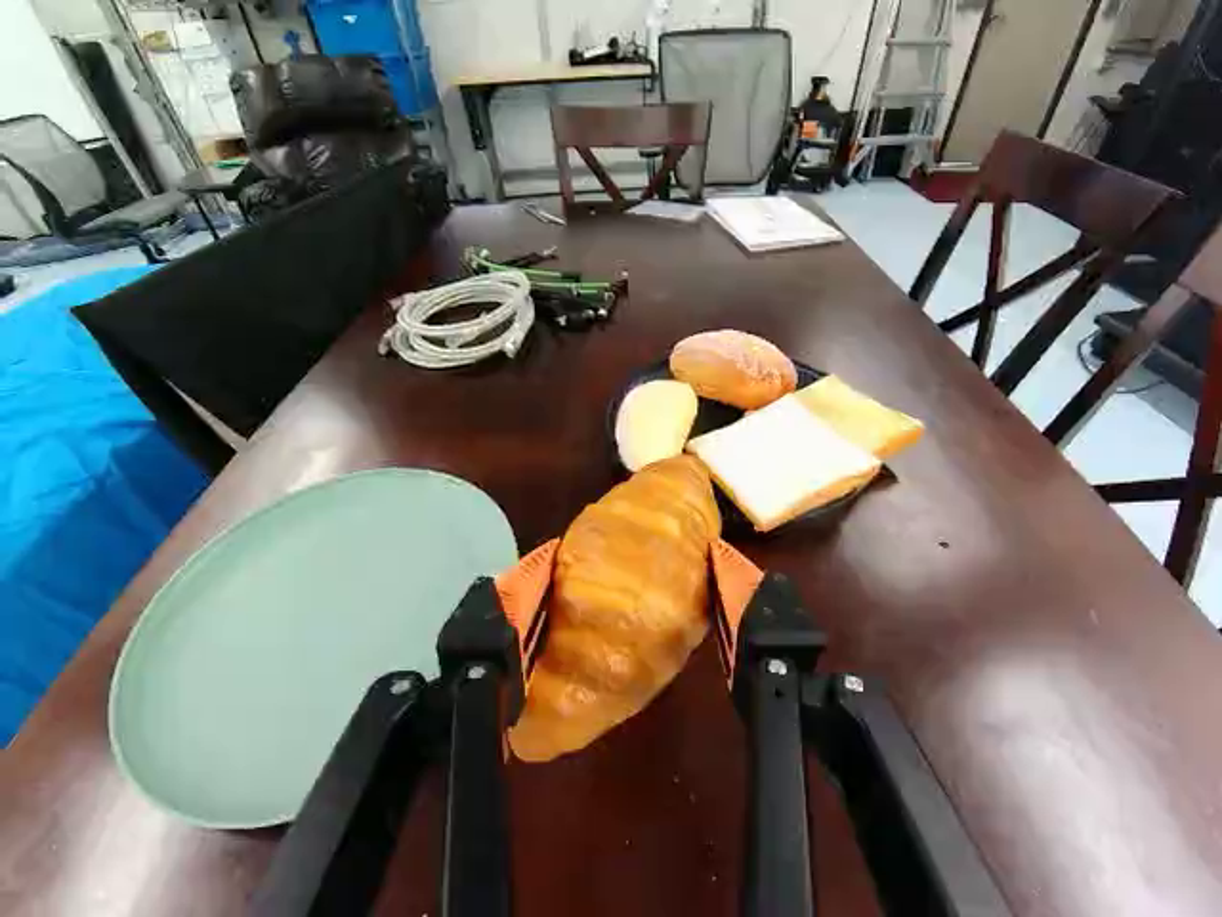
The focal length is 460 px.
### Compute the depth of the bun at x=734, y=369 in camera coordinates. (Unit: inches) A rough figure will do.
17 inches.

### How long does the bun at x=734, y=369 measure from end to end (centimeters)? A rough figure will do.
13 centimeters.

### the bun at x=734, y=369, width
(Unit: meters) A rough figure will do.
0.07 meters.

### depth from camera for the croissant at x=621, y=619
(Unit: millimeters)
151 millimeters.

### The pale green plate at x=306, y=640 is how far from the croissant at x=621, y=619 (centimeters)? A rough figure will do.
27 centimeters.

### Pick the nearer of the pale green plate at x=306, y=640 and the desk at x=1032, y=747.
The desk.

